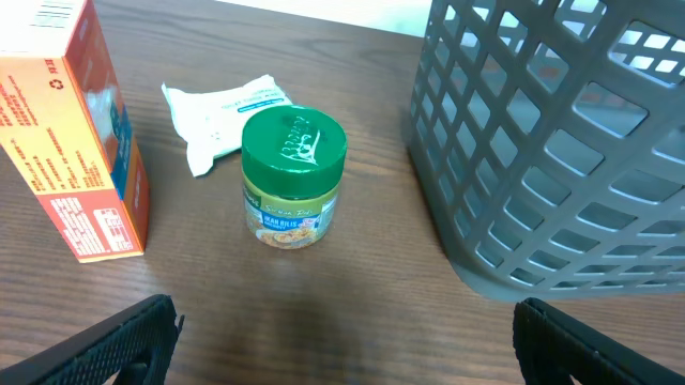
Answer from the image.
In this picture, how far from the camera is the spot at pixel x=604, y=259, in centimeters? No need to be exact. 20 centimeters
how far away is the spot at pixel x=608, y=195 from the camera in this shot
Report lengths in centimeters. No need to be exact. 15 centimeters
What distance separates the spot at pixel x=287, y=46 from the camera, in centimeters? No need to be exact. 47 centimeters
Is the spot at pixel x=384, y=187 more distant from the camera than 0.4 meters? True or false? false
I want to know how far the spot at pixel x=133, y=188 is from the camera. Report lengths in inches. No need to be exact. 9 inches
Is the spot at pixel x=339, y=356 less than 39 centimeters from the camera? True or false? true
